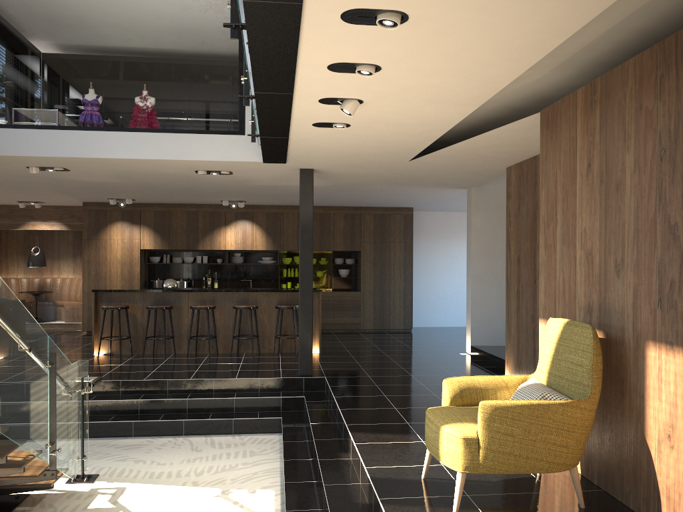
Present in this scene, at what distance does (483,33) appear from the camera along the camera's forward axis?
3179mm

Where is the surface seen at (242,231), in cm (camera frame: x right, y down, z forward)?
(-208, -70, 1243)

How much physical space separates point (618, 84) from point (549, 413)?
6.75 feet

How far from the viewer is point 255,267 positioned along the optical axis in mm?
13252

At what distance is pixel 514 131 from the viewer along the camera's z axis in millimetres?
5505

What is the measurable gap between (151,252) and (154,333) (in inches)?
161

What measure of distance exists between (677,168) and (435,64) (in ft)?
4.92

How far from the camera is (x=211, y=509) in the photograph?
15.7ft

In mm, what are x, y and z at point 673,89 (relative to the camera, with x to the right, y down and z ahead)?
(1773, -936, 3160)

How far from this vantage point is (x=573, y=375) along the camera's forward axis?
3.59 metres

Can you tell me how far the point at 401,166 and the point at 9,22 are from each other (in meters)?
28.2

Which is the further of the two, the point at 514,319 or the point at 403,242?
the point at 403,242

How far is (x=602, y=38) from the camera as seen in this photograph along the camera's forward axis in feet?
13.3

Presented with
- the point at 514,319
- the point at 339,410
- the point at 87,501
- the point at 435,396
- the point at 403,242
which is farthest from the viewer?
the point at 403,242

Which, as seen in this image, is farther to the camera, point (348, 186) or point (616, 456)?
point (348, 186)

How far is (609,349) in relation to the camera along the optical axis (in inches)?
147

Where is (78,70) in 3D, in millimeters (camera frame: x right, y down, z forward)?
(-13191, -9718, 29649)

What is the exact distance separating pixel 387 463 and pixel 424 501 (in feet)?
2.31

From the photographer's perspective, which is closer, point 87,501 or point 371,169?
point 87,501

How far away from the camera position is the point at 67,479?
546 cm

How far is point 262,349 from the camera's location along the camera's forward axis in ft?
31.6

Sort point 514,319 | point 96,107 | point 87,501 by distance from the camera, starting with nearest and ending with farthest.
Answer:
point 87,501 → point 514,319 → point 96,107

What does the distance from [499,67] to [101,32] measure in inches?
1162
